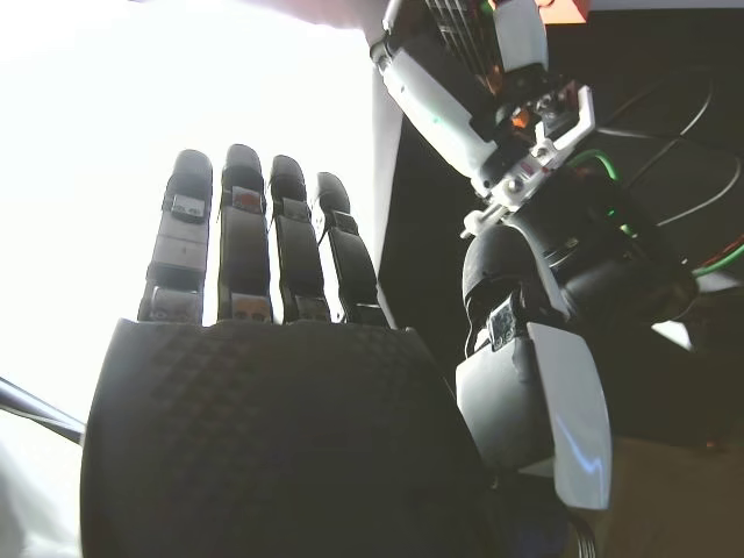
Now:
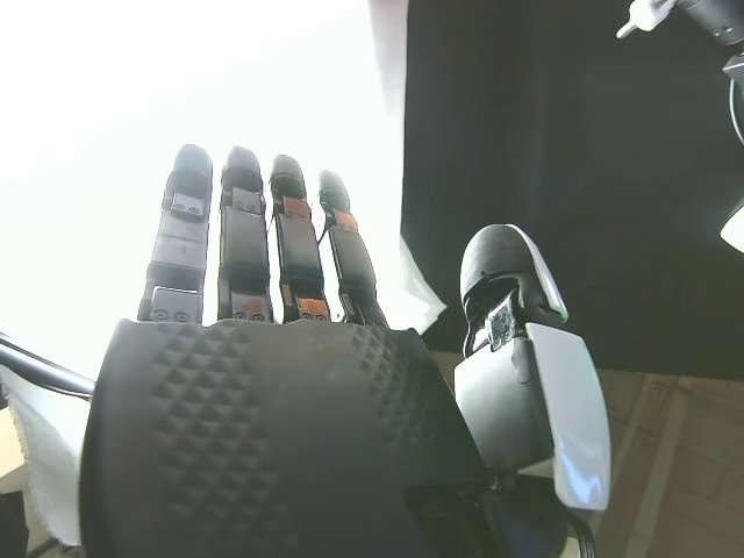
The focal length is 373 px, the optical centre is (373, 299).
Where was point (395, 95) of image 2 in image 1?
[389, 150]
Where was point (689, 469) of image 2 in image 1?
[626, 527]
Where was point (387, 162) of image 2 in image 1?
[374, 209]
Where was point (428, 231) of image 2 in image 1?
[404, 278]
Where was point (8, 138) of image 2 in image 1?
[7, 145]
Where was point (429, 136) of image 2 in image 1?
[415, 190]
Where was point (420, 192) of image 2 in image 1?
[400, 240]
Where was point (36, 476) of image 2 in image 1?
out of view
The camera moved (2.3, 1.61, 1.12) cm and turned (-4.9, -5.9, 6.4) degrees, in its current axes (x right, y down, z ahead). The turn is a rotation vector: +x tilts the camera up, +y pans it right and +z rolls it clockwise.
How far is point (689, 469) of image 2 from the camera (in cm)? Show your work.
In image 1: (626, 527)
Lens distortion: too large to triangulate
Depth ≈ 156.7 cm
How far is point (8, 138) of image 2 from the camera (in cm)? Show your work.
In image 1: (7, 145)
Lens distortion: too large to triangulate
Depth ≈ 28.1 cm
